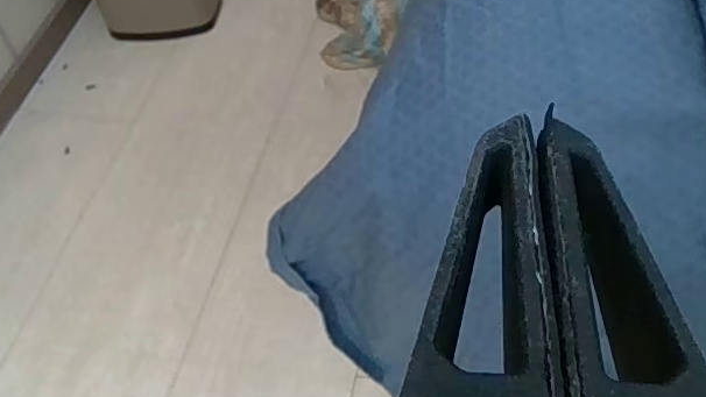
Operator: Check whether the distance from the camera to the spot at [318, 130] is below 70 in. Write 1 for yes and 0 for no.
Robot: 1
Operator: Compute the depth of the spot at [436, 128] in camera coordinates.
Robot: 13.0 in.
Operator: Check: the spot at [80, 110] nearer than 20 in to camera? Write 1 for yes and 0 for no.
Robot: 0
Operator: What's the range from the camera to the spot at [41, 241]?
Robot: 44.4 in.
Operator: How far is the spot at [312, 345] from me, looking through this camera?
Robot: 39.2 in.
